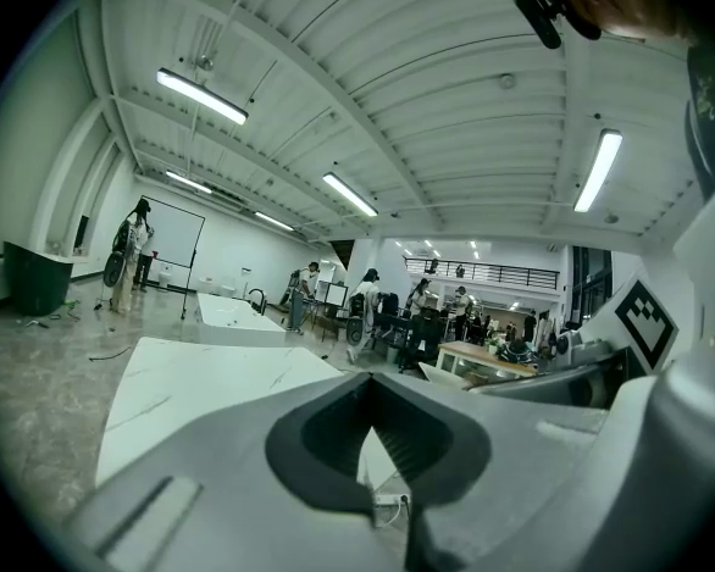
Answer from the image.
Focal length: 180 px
Could you estimate how far point 527,305 is from the camera in meters?
Answer:
4.81 m.
Does point 299,246 sit beyond the 4 m mark from the camera?
Answer:
Yes.
Please determine whether point 267,207 is closer to the camera than point 508,196.
Answer:
No.
Let me know the depth of point 280,284. Answer in meters.
Answer:
5.10 m.
Give me the direct distance from point 267,207 to point 508,196. Answer in meters.
Answer:
4.93 m.
how far point 299,246 from point 225,240
Answer in meters.
Answer:
1.97 m.
Estimate how far from the lens point 225,240 is. Answer in meters.
Answer:
4.06 m.
